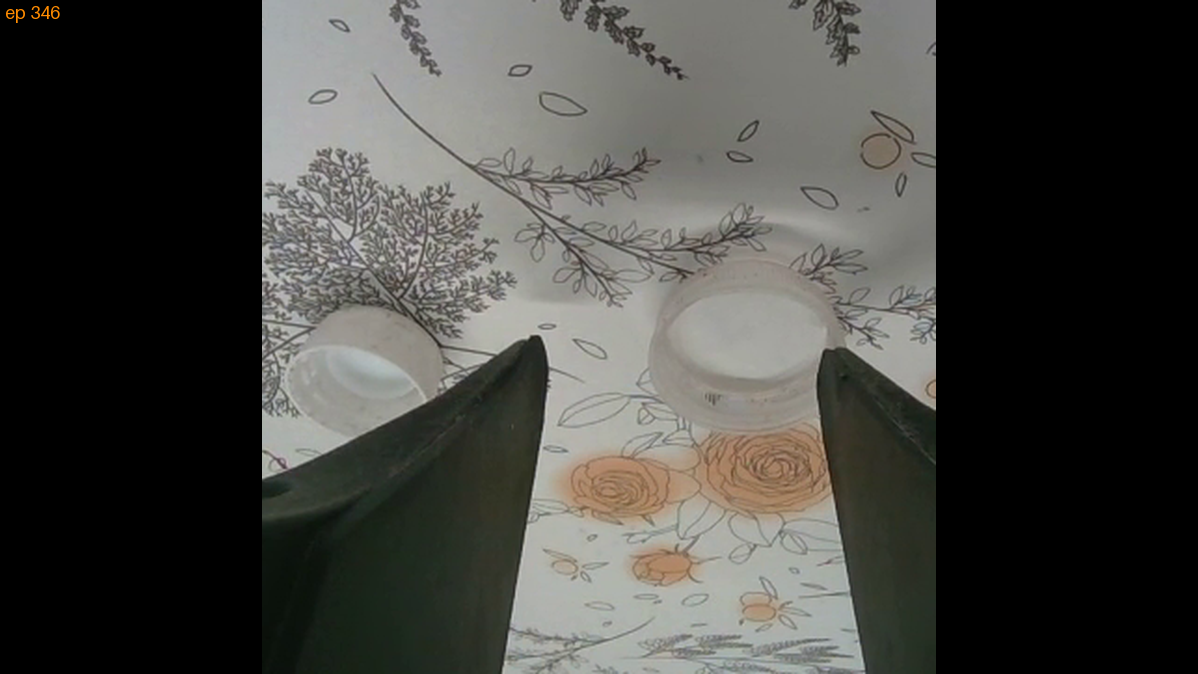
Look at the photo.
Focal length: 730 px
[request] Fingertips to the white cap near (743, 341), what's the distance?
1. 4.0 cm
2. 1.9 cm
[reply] 2. 1.9 cm
